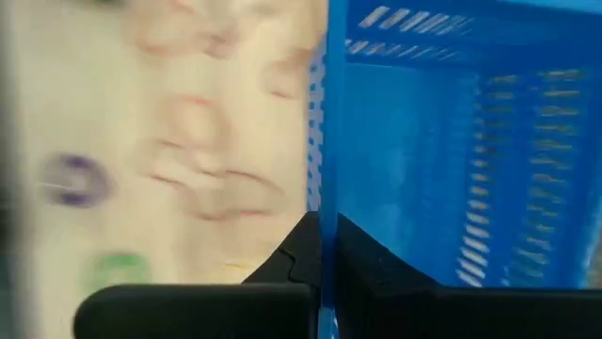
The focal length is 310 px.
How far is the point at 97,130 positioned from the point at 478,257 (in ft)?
1.158

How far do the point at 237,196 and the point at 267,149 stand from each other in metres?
0.059

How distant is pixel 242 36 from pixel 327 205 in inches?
11.56

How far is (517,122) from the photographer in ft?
0.584

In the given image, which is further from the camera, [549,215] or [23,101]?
[23,101]

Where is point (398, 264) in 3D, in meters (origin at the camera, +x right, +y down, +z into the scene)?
(0.022, 0.021, 0.068)

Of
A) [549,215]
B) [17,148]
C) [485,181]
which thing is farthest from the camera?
[17,148]

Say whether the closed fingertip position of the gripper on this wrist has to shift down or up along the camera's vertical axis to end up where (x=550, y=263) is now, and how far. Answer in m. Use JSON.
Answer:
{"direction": "down", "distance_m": 0.030}

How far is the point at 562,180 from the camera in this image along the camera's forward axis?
15.6 centimetres

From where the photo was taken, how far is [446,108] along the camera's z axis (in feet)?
0.644

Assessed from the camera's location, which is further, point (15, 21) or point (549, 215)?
point (15, 21)

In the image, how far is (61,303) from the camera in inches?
11.67

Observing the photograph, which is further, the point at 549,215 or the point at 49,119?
the point at 49,119

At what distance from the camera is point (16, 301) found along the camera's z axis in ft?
0.956

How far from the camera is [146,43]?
1.029 feet

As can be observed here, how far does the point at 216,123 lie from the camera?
1.053 feet

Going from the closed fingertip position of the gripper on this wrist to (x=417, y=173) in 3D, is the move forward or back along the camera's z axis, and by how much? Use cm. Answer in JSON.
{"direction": "forward", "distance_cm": 9.0}

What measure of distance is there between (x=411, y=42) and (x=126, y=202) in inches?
11.61

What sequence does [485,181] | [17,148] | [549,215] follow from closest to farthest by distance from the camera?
1. [549,215]
2. [485,181]
3. [17,148]

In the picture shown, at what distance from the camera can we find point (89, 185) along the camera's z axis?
0.303 metres

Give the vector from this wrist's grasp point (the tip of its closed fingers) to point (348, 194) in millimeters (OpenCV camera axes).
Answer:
(20, -4, 80)

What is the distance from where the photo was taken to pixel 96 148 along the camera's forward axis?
0.999ft

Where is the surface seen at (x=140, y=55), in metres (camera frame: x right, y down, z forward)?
(-0.163, -0.120, 0.313)

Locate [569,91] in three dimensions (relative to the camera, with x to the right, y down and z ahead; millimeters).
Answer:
(140, -41, 155)

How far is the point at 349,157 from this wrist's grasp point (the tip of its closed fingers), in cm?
8.4

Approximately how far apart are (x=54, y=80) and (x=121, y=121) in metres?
0.076

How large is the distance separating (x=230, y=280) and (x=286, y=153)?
5.75 inches
